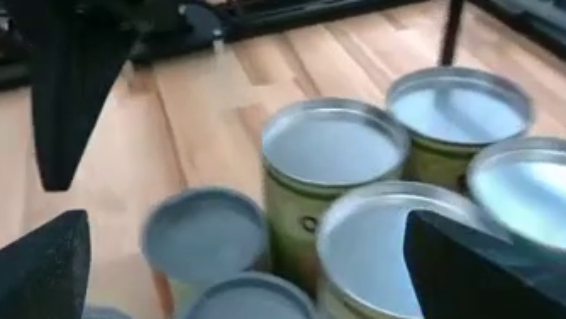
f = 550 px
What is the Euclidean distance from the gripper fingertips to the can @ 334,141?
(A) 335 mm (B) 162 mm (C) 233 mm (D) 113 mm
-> (B)
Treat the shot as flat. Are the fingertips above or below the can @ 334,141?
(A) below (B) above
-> (A)
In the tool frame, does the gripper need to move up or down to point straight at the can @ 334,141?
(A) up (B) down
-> (B)
